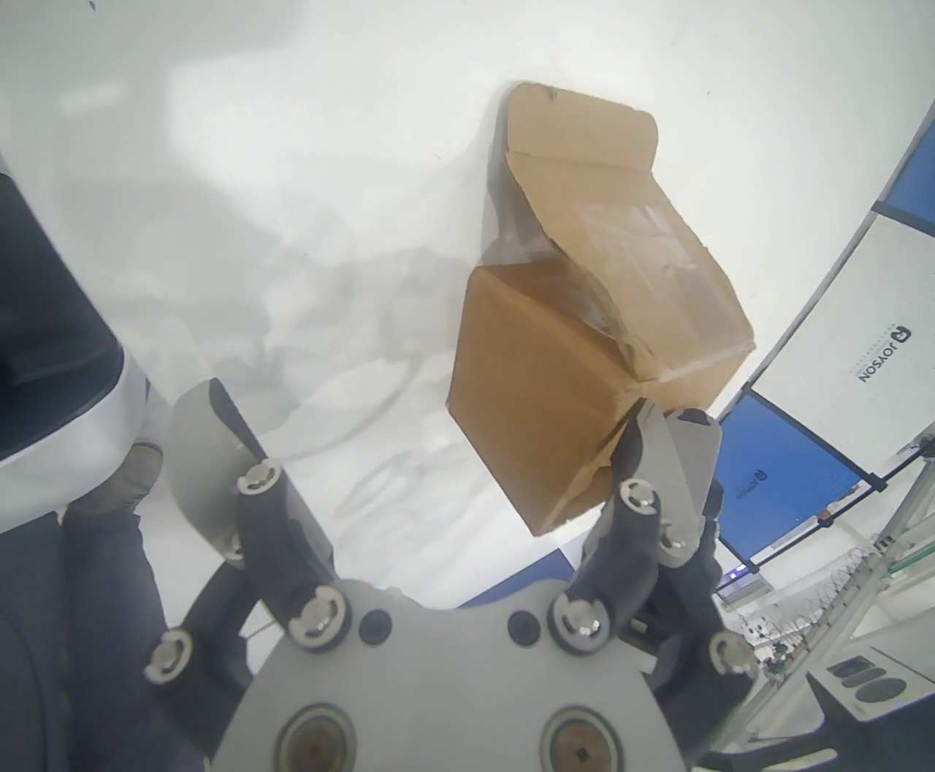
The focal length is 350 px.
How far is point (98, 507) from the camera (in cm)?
75.2
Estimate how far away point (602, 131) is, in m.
0.121
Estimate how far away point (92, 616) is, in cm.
57.6
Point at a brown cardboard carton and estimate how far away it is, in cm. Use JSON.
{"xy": [559, 344], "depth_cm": 11.1}
